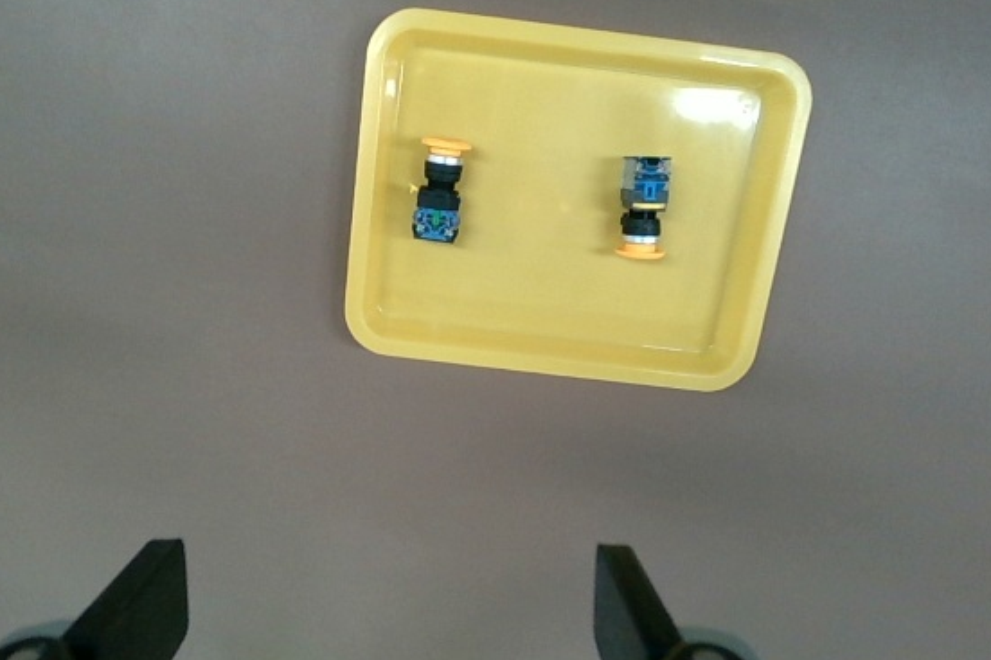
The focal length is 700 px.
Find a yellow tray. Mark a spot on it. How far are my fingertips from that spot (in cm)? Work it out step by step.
Where the fingertips would meet: pixel (397, 560), depth ≈ 16.4 cm
Yellow tray: pixel (533, 294), depth ≈ 57.7 cm
Forward = object depth - fingertip depth = 57.7 - 16.4 = 41.3 cm
Right of the fingertips ≈ 8.5 cm
Down from the fingertips ≈ -7.0 cm
Distance = sqrt(forward^2 + right^2 + down^2) = sqrt(41.3^2 + 8.5^2 + (-7.0)^2) = 42.7 cm
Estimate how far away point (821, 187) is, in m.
0.553
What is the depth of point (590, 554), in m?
0.626
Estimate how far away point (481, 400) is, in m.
0.595
